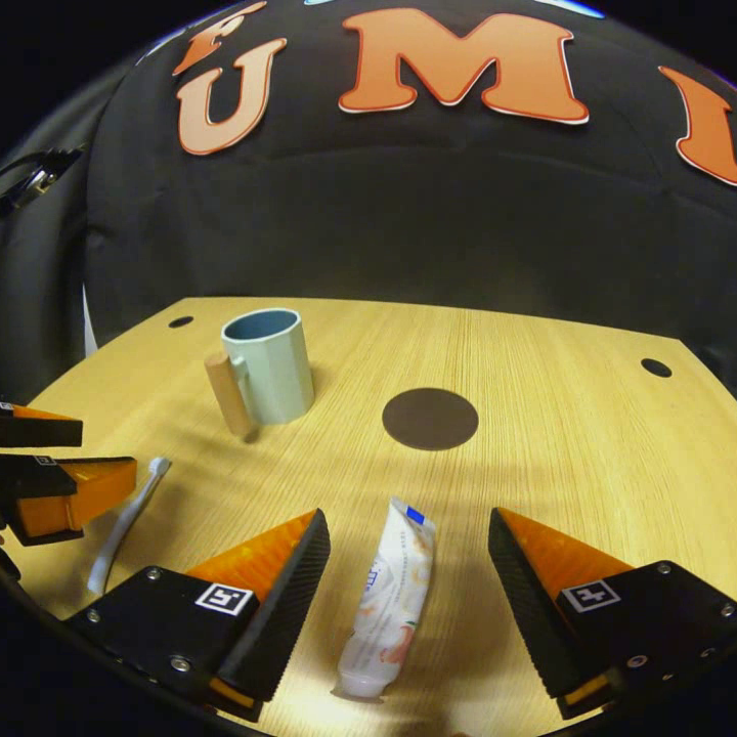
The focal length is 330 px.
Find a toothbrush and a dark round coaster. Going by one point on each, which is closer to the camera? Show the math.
Toothbrush: pixel (161, 464), depth ≈ 22.8 cm
Dark round coaster: pixel (429, 416), depth ≈ 30.3 cm
Compare the depths: 22.8 < 30.3
Closer to the camera: toothbrush
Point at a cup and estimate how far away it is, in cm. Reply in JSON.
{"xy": [261, 380], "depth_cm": 26.3}
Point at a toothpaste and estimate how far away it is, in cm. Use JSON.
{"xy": [393, 597], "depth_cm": 13.4}
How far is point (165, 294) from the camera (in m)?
0.553
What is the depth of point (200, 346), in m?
0.437
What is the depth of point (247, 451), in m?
0.262
